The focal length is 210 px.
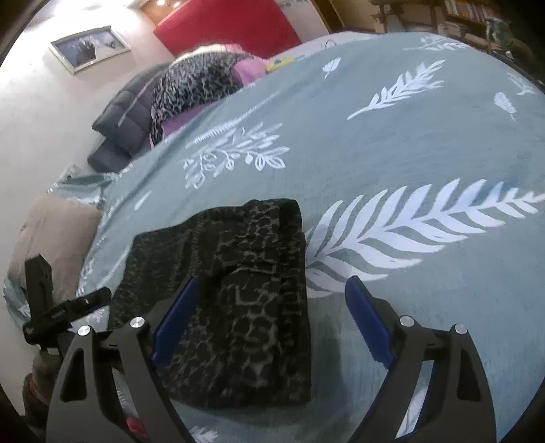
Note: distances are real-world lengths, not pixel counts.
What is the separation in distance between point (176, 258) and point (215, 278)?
0.083m

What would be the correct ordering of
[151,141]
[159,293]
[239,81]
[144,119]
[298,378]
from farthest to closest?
[144,119] → [151,141] → [239,81] → [159,293] → [298,378]

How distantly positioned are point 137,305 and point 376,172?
1.036 ft

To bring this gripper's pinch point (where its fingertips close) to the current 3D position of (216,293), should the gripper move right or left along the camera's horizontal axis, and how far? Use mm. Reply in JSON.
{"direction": "left", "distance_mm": 38}

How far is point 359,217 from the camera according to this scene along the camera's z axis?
0.181 m

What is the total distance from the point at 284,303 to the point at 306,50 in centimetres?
198.2

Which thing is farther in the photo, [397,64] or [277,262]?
[397,64]

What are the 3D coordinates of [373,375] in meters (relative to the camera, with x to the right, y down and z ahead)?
(0.065, 0.095, 0.094)

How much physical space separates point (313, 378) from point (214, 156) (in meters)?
0.424

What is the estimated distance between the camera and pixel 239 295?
0.398ft

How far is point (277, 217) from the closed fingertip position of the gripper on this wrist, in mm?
44

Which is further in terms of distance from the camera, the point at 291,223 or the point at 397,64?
the point at 397,64

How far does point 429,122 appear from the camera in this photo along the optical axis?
0.618ft

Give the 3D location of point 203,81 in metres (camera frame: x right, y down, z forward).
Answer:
(-0.320, -0.680, 0.801)

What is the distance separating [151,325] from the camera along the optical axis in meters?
0.066

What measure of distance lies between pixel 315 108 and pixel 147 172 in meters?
0.537

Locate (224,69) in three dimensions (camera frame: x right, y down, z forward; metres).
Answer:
(-0.217, -0.723, 0.778)

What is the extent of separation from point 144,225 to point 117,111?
49.15 inches

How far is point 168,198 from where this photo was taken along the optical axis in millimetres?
426

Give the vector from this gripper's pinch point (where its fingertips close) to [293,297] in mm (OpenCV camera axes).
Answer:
(14, 13, 3)

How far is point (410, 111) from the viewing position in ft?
0.703

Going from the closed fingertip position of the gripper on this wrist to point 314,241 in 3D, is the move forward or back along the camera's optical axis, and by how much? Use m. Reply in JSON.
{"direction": "forward", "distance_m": 0.064}

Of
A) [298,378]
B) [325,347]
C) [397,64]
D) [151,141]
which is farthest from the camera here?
[151,141]

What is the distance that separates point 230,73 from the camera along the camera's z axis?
78.7cm

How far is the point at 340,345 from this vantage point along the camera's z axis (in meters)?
0.119

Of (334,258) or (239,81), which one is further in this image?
(239,81)

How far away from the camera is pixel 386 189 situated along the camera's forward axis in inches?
7.08
